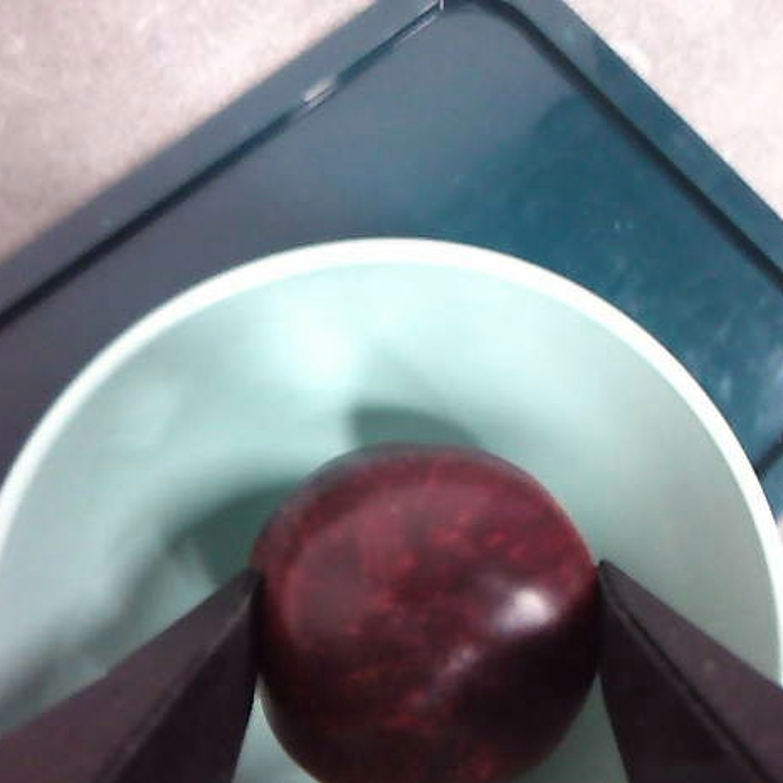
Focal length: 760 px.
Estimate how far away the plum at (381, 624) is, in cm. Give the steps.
True size: about 4.9 cm
Endpoints: (261, 633), (598, 609)
Size in the image = sqrt((598 - 261)^2 + (633 - 609)^2) = 338 px
Depth = focal length * true size / size in the image = 760 * 4.9 / 338 = 11.0 cm
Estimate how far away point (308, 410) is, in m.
0.158
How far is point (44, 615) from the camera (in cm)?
11.6
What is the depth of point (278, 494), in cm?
16.7
